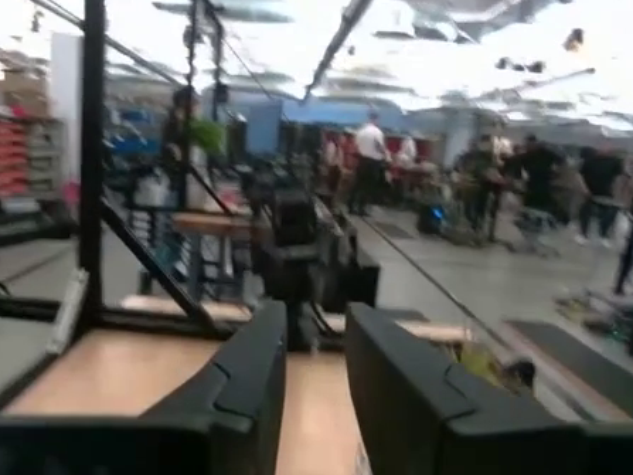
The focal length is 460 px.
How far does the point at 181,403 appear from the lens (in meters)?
0.059

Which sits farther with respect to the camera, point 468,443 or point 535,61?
point 535,61

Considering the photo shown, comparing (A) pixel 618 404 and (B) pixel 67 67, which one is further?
(B) pixel 67 67

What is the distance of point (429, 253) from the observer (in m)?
5.448

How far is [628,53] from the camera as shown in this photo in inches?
195.88

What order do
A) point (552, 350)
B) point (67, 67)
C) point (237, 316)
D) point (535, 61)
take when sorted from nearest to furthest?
point (237, 316) < point (552, 350) < point (67, 67) < point (535, 61)

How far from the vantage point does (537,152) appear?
5526 millimetres

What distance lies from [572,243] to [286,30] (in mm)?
3919

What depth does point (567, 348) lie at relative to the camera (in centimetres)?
343.4

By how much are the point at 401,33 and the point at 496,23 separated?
1.051 meters

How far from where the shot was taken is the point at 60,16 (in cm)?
458.1

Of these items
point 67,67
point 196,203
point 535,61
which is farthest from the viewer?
point 535,61

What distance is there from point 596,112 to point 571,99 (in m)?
0.290

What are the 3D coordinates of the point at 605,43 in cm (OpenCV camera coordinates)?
(297.0, -200.8, 505.3)

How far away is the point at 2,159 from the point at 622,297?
19.364 feet

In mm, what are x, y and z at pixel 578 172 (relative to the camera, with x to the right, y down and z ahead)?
(2876, -719, 5364)

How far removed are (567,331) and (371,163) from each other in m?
2.722

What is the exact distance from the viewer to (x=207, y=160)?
2.397 m

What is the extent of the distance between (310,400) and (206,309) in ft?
0.948

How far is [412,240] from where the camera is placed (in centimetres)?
581.0

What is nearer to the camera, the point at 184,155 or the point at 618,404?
the point at 184,155

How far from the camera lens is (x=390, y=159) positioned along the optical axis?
18.491 ft

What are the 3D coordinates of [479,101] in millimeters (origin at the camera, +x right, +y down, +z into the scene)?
(1866, -1574, 5530)
